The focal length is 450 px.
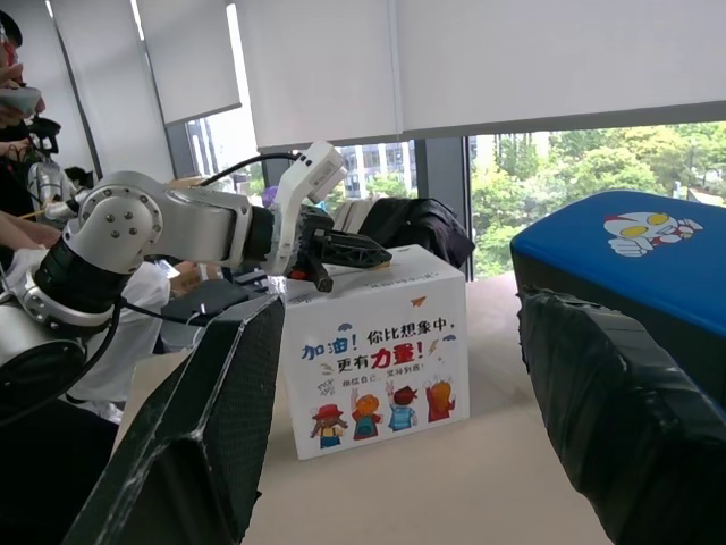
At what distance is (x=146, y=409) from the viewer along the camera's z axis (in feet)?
0.209

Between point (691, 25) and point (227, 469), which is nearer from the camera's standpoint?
point (227, 469)

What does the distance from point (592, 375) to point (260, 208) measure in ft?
1.040

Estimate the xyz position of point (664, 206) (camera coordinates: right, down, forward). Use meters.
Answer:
(0.322, -0.069, 0.458)

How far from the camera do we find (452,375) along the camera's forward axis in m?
0.404

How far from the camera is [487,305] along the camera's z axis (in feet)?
2.048

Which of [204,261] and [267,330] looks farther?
[204,261]

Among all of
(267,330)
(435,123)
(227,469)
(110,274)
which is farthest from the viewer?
(435,123)

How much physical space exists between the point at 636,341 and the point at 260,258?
1.053ft

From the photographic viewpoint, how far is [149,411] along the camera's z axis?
0.205 ft

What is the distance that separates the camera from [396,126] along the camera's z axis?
1110 mm

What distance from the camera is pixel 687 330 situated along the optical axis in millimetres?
346

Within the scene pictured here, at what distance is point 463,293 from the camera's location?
15.27 inches

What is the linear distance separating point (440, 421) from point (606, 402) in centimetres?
37.0

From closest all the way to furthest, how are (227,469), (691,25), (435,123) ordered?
(227,469) < (691,25) < (435,123)

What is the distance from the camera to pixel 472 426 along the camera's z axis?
41.2 centimetres

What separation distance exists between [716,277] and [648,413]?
0.388 meters

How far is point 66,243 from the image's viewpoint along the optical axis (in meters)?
0.305

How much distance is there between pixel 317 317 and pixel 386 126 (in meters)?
0.881

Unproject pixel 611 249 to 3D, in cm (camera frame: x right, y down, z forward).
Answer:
(25.1, -2.3, 43.2)

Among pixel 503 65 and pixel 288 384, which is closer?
pixel 288 384

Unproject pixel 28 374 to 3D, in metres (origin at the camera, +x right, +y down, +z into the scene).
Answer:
(-0.226, 0.071, 0.310)

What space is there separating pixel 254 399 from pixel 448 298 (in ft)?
1.064
